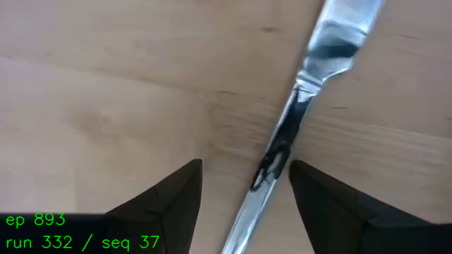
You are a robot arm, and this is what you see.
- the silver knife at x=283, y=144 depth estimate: 10.3 cm.
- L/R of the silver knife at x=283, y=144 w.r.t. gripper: Right.
